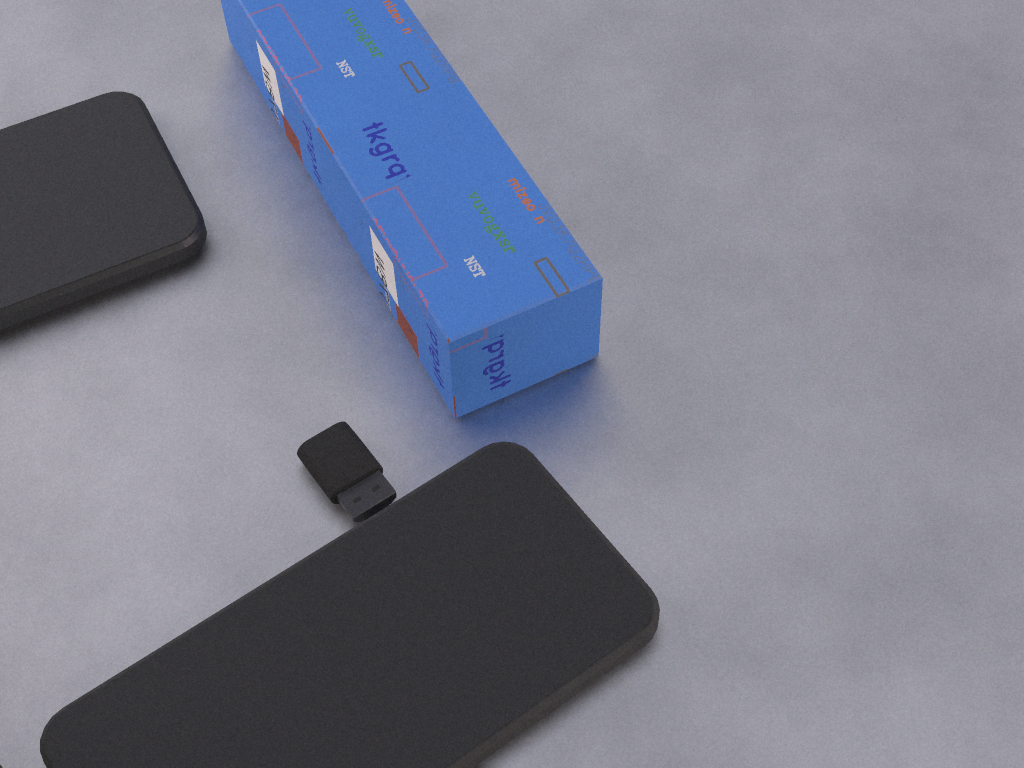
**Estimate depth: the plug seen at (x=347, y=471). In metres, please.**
~0.404 metres

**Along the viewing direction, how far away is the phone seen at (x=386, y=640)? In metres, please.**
~0.375 metres

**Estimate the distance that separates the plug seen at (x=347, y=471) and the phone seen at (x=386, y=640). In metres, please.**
~0.052 metres

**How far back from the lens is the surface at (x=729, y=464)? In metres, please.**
~0.414 metres

